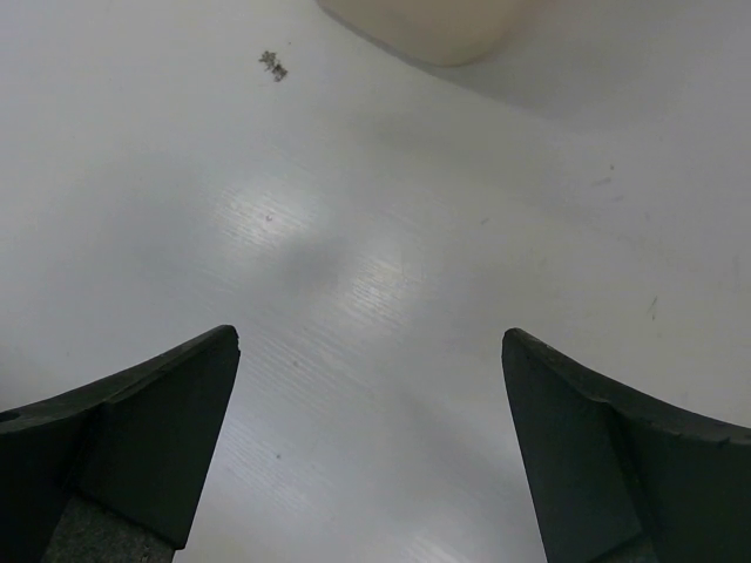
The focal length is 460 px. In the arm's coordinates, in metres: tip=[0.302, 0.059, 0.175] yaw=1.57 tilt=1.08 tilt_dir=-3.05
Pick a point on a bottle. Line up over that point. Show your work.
Bottle: pixel (437, 32)
Going straight down, the gripper lands at: (418, 354)
Offset right in the picture ≈ 0.020 m
Offset up in the picture ≈ 0.198 m
Picture right, in the arm's axes = (cos(yaw), sin(yaw)) = (cos(1.57), sin(1.57)) = (0.001, 1.000)
Picture up, in the arm's axes = (-sin(yaw), cos(yaw)) = (-1.000, 0.001)
Move = offset right × picture right + offset up × picture up = 0.020 × (0.001, 1.000) + 0.198 × (-1.000, 0.001) = (-0.198, 0.020) m
New position = tip + move = (0.302, 0.059) + (-0.198, 0.020) = (0.104, 0.079) m
Distance to move = √((-0.198)² + 0.020²) = 0.199 m
Lined up already (within 0.02 m)? 0.199 ≥ 0.02, so no
